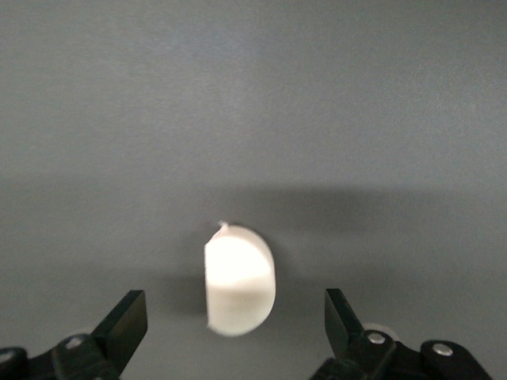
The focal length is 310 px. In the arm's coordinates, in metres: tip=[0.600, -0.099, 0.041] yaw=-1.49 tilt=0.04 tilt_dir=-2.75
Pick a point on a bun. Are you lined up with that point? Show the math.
Bun: at (238, 285)
Where the gripper would land: (238, 292)
Error right in the image ~ 0.000 m
Error up in the image ~ 0.004 m
Image right, in the arm's axes = (cos(yaw), sin(yaw)) = (cos(-1.49), sin(-1.49)) = (0.081, -0.997)
Image up, in the arm's axes = (-sin(yaw), cos(yaw)) = (0.997, 0.081)
Move = error right * image right + error up * image up = 0.000 * (0.081, -0.997) + 0.004 * (0.997, 0.081) = (0.004, 0.000) m
Target = tip + move = (0.600, -0.099) + (0.004, 0.000) = (0.604, -0.099) m
Length of the move = sqrt(0.004**2 + 0.000**2) = 0.004 m
Lined up (within 0.02 m)? 0.004 < 0.02, so yes
